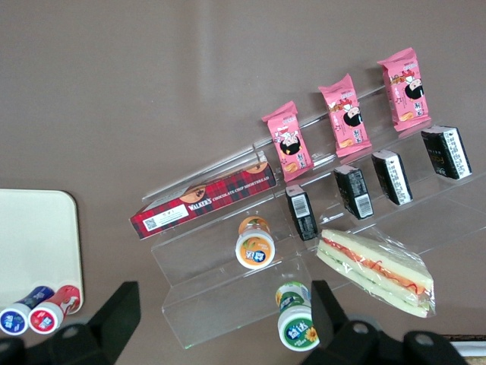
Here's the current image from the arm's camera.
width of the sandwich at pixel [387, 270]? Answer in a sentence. To fit around the sandwich at pixel [387, 270], the fingers should spread 72 millimeters.
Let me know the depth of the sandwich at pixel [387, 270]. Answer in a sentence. In this image, the depth of the sandwich at pixel [387, 270] is roughly 353 millimeters.
